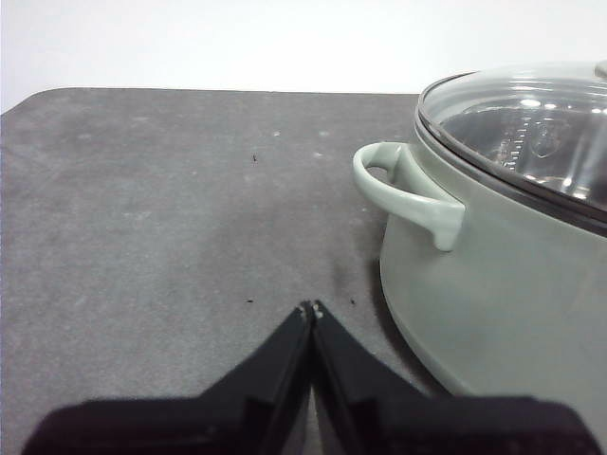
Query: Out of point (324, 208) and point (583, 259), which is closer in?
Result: point (583, 259)
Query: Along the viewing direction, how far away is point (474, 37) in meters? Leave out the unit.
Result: 0.733
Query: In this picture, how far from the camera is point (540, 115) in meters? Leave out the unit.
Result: 0.320
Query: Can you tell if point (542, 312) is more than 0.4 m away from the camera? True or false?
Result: false
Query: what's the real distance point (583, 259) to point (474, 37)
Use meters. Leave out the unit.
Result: 0.693
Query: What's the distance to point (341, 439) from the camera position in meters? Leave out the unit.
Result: 0.080
